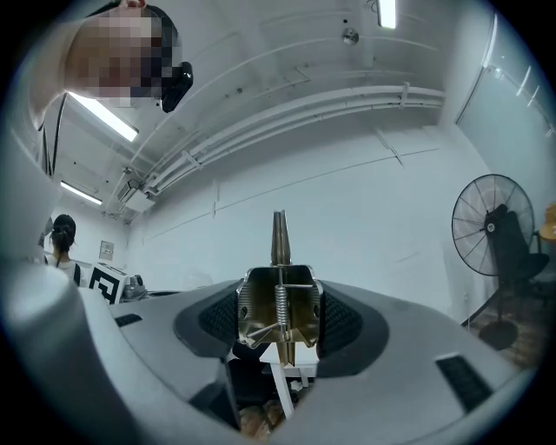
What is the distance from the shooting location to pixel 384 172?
3.692 ft

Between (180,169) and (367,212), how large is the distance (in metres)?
2.506

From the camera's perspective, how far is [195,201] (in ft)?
6.435

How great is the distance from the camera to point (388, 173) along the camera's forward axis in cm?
110.4

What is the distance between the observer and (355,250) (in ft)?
3.357

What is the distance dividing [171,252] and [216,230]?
3.660ft

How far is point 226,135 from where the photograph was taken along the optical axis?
4.272 feet

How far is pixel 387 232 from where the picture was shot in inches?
37.96

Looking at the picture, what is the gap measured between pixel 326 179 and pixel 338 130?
2.825 feet

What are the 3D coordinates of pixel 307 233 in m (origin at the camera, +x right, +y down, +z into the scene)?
(0.274, 0.141, 1.215)

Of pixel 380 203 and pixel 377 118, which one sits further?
pixel 377 118

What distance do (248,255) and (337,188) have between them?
116.3 cm

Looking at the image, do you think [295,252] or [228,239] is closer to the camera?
[295,252]

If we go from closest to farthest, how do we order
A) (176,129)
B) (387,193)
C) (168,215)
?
1. (387,193)
2. (176,129)
3. (168,215)

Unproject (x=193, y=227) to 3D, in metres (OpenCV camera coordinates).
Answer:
(-1.296, 0.135, 1.779)

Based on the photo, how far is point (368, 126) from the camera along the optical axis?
1.380m

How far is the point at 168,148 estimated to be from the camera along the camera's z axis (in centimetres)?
197.0
